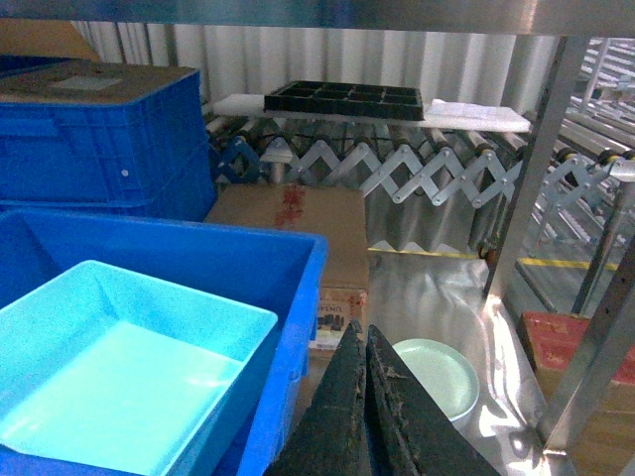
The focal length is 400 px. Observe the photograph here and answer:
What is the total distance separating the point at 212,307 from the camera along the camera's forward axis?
519 millimetres

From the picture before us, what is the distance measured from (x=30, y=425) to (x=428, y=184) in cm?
96.7

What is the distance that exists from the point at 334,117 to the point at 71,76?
2.131 ft

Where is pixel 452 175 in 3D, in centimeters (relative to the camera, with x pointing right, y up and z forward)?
(35.7, 19.5, 106.9)

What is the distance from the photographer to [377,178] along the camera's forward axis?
3.603 ft

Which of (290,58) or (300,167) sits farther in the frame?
(290,58)

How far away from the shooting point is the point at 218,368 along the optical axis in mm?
541

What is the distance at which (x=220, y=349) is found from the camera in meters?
0.552

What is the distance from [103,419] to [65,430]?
0.130 feet

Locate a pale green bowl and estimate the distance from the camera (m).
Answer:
[436, 373], 0.793 m

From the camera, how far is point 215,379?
525 mm

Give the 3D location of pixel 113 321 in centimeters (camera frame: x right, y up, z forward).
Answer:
(-31.7, -11.5, 60.7)

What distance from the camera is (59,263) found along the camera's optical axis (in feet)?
2.022

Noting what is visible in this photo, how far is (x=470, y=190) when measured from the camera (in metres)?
1.083

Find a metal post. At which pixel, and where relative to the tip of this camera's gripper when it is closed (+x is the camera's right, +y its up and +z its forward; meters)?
(532, 150), offset (0.420, 0.219, 0.695)

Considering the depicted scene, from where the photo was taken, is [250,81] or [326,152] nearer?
[326,152]

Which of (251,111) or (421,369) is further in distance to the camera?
(251,111)

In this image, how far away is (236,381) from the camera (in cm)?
40.8

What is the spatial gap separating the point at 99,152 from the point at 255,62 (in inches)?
44.66

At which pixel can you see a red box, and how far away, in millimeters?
[562,336], 970 millimeters
